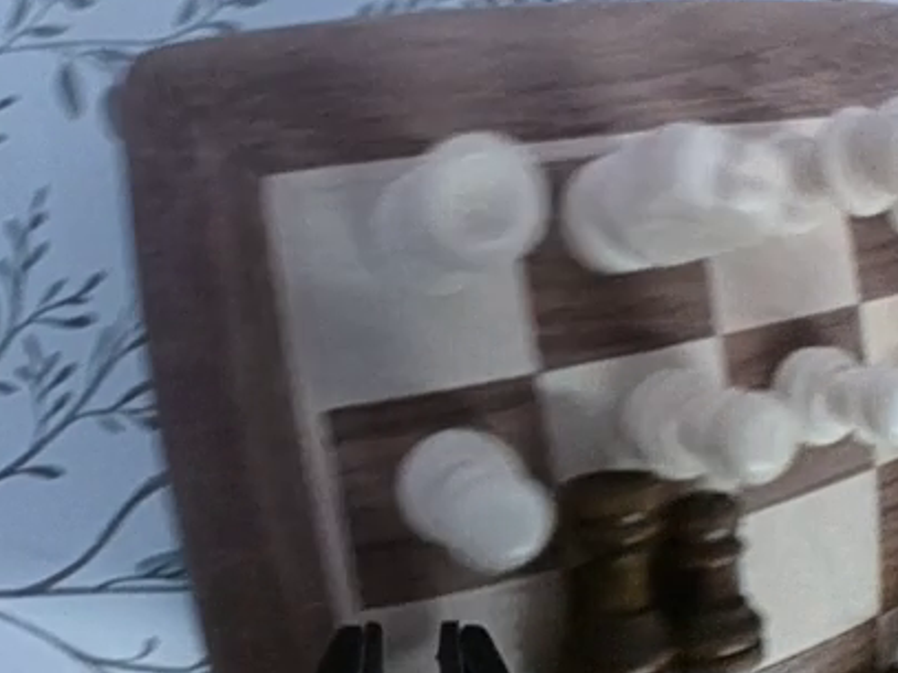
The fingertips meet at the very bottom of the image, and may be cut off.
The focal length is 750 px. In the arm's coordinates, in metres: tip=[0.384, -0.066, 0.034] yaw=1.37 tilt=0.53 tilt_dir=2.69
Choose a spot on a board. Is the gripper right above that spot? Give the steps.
Board: pixel (301, 371)
Spot straight below the gripper: (387, 579)
Gap right in the picture ≈ -0.014 m
Gap up in the picture ≈ 0.039 m
Picture right, in the arm's axes = (cos(yaw), sin(yaw)) = (cos(1.37), sin(1.37)) = (0.199, 0.980)
Picture up, in the arm's axes = (-sin(yaw), cos(yaw)) = (-0.980, 0.199)
Move = gap right · picture right + gap up · picture up = -0.014 · (0.199, 0.980) + 0.039 · (-0.980, 0.199) = (-0.041, -0.006) m
Goal = tip + move = (0.384, -0.066) + (-0.041, -0.006) = (0.343, -0.072) m
Distance to move = √((-0.041)² + (-0.006)²) = 0.041 m
Lined up (within 0.02 m)? 0.041 ≥ 0.02, so no
